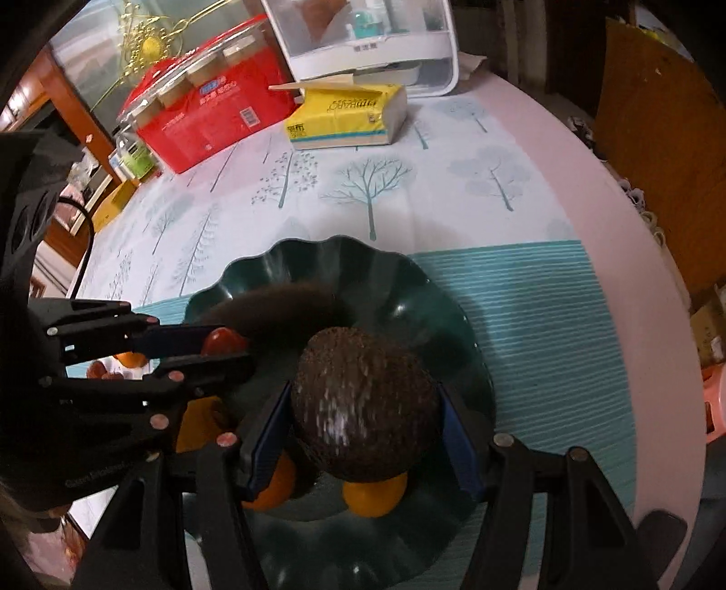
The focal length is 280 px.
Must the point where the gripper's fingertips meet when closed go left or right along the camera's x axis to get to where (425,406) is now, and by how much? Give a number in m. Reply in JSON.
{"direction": "right", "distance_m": 0.021}

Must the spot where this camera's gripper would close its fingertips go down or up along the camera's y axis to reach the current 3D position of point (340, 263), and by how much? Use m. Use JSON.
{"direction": "up", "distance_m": 0.069}

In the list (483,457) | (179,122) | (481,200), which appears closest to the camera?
(483,457)

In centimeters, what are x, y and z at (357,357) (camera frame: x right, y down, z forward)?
(-0.2, 1.6, 9.6)

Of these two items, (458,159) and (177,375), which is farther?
(458,159)

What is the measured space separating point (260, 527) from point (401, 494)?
3.82 inches

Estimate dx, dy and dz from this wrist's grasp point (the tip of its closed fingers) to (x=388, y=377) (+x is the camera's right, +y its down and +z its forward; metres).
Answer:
(0.007, -0.015, -0.038)

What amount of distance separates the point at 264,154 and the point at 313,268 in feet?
0.878

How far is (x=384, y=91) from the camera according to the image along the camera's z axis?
244mm

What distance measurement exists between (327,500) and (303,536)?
0.030m

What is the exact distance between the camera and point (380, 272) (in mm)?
170

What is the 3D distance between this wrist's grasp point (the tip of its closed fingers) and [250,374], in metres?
0.060

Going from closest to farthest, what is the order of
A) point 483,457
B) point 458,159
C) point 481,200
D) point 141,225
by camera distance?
1. point 483,457
2. point 481,200
3. point 458,159
4. point 141,225

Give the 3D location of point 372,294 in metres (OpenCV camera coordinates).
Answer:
(0.005, -0.011, 0.172)

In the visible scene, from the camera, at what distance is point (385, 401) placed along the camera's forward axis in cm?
8.7

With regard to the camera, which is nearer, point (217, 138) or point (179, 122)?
point (179, 122)

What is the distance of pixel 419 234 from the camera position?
204mm

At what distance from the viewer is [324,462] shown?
89 millimetres

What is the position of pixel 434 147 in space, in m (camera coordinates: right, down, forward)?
(0.075, -0.176, 0.253)

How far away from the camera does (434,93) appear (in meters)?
0.313

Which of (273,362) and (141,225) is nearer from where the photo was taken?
(273,362)

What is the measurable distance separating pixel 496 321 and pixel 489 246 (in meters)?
0.060

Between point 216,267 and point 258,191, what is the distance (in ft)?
0.359

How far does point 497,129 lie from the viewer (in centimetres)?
25.1

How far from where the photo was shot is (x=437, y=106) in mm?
302

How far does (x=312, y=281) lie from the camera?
190mm
